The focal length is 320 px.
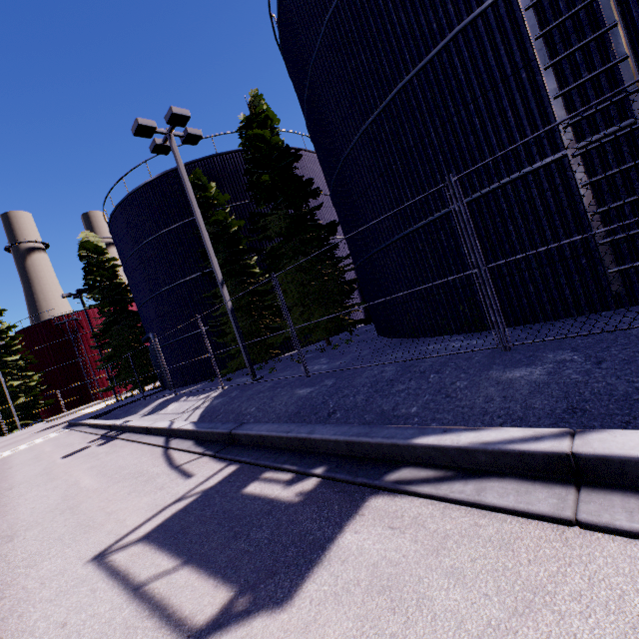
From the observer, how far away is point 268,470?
430 cm

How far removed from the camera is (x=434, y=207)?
7.63 meters

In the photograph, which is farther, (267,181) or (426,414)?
(267,181)

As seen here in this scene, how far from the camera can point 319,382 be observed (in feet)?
26.5

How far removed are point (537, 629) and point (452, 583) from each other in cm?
46

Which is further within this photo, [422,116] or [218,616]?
[422,116]

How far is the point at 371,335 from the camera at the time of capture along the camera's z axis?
44.9ft

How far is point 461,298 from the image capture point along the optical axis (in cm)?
775

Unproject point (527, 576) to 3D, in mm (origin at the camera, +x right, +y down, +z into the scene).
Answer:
(1177, 1454, 1807)

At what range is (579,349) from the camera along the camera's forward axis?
4480 mm

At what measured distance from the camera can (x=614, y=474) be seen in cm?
213

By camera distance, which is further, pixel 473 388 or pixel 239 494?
pixel 473 388

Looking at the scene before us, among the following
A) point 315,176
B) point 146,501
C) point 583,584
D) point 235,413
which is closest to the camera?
point 583,584

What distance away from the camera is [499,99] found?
241 inches

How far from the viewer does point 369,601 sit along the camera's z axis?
6.48ft

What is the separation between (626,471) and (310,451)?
3152 millimetres

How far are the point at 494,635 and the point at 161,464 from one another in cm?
616

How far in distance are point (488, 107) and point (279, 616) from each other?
8217 mm

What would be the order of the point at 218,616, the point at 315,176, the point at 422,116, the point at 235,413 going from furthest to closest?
the point at 315,176 > the point at 235,413 > the point at 422,116 > the point at 218,616

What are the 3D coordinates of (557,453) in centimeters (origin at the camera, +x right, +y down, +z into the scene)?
(173, 98, 233)

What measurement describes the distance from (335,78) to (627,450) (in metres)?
10.6

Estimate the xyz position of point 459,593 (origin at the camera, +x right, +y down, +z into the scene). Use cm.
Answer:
(81, 158, 184)

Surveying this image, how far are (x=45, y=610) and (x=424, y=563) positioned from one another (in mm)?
3517
